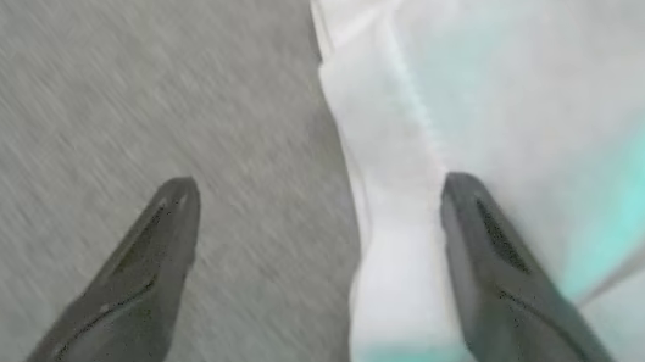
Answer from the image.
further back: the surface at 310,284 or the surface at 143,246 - The surface at 310,284
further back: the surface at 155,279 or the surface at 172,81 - The surface at 172,81
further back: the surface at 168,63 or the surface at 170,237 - The surface at 168,63
